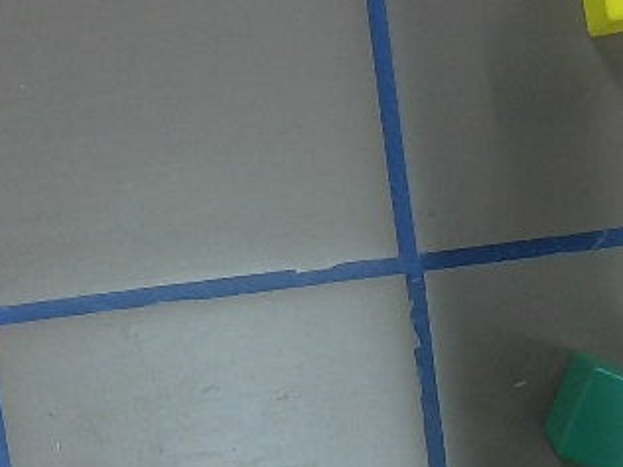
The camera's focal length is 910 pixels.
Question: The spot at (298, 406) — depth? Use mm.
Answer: Around 502 millimetres

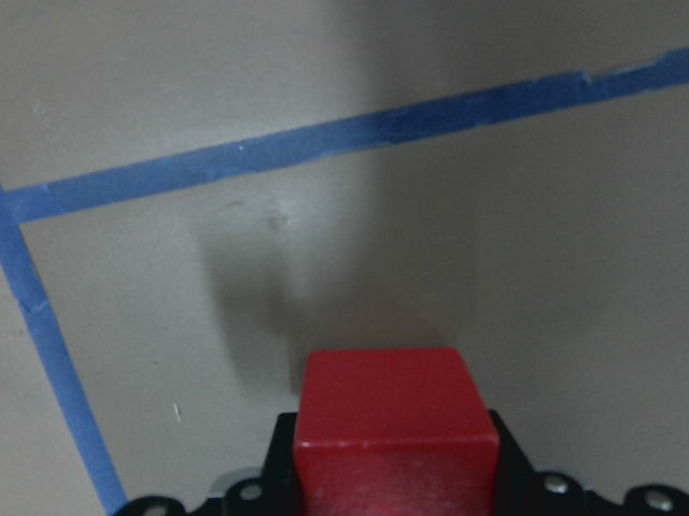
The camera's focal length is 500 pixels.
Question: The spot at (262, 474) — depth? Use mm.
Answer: Around 119 millimetres

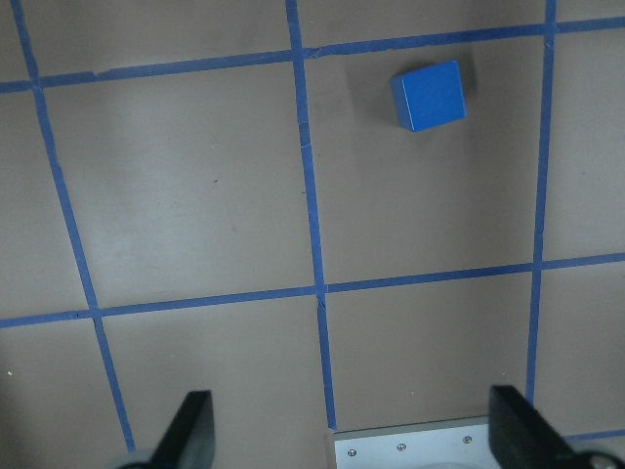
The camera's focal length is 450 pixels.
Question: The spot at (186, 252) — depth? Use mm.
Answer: Around 477 millimetres

